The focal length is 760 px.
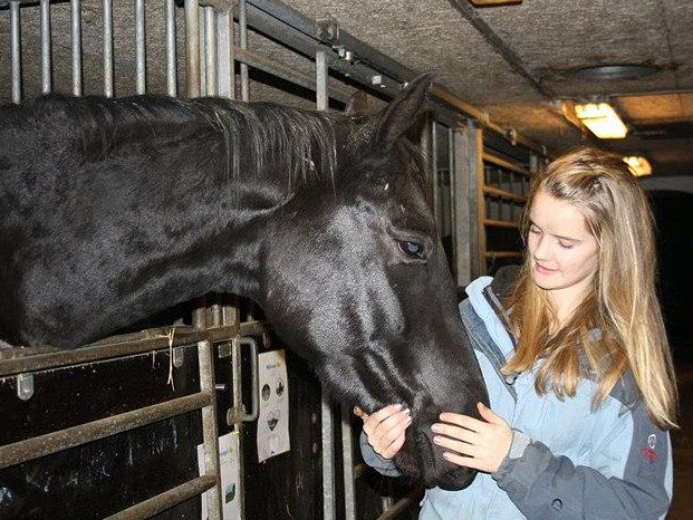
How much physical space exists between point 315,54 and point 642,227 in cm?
159

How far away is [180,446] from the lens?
2.29 meters

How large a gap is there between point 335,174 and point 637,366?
83 cm

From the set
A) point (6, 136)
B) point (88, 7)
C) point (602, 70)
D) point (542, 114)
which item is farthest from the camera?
point (542, 114)

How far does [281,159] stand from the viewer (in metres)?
1.78

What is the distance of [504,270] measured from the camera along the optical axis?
2135 millimetres

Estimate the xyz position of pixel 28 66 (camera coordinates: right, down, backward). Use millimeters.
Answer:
(-1613, -983, -3887)

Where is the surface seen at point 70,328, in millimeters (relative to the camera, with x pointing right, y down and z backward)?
(-597, 149, -1654)

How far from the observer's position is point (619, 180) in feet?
6.03

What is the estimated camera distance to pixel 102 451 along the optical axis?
6.53ft

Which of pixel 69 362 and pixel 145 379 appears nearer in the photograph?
pixel 69 362

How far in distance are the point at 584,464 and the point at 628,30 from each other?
249 cm

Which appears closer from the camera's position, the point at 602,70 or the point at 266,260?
the point at 266,260

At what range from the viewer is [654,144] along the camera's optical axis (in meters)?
7.40

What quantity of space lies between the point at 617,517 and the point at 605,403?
251 mm

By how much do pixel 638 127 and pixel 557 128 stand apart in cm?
78

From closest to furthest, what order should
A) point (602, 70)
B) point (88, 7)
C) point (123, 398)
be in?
point (123, 398)
point (88, 7)
point (602, 70)

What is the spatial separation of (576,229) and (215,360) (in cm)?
128

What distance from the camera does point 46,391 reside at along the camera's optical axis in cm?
180

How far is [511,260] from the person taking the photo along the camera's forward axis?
19.5 ft

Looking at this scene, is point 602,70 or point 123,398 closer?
point 123,398

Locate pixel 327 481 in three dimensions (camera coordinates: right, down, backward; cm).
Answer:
(-7, 85, -290)

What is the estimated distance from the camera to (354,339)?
1.82 m
